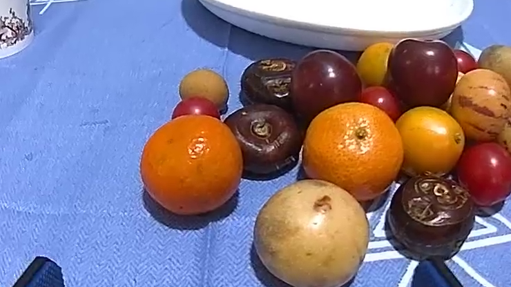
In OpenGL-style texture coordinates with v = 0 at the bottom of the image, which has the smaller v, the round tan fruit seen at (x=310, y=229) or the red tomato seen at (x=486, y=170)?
the round tan fruit
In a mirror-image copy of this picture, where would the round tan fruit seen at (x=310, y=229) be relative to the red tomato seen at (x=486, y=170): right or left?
right
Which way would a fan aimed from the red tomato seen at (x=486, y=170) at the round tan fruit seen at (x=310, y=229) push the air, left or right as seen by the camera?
left
